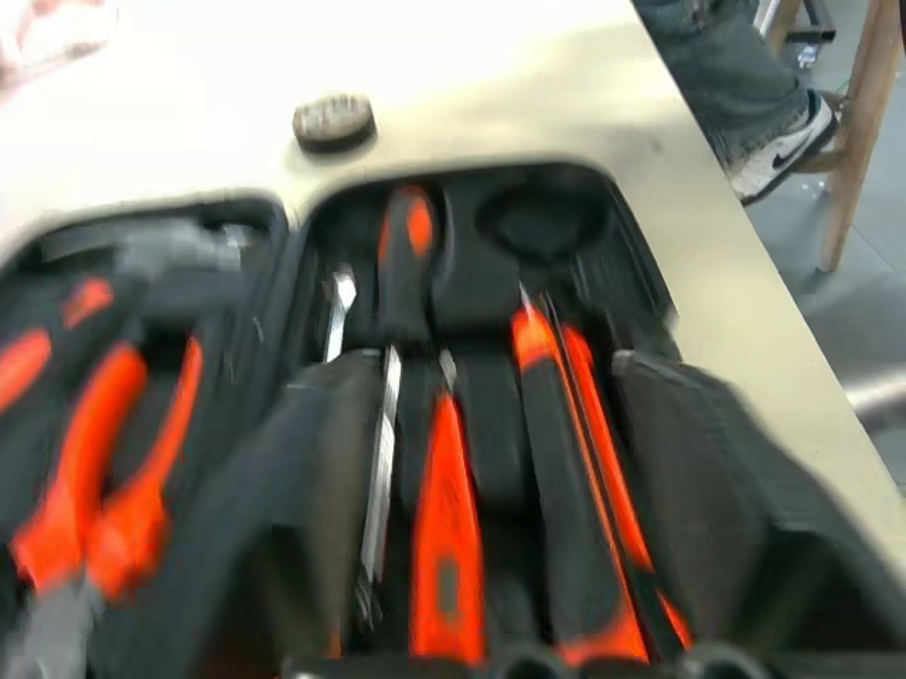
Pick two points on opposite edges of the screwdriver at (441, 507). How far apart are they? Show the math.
Actual span ≈ 1.6 cm
Endpoints: (418, 507), (476, 507)
Apparent span = 476 − 418 = 58 px
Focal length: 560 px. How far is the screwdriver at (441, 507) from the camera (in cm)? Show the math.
Distance = focal length × actual span ÷ apparent span = 560 × 1.6 ÷ 58 = 15.4 cm
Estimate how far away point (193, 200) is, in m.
0.28
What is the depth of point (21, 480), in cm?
18.5
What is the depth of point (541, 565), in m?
0.15
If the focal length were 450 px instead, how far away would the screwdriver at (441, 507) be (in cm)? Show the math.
Distance = focal length × actual span ÷ apparent span = 450 × 1.6 ÷ 58 = 12.4 cm
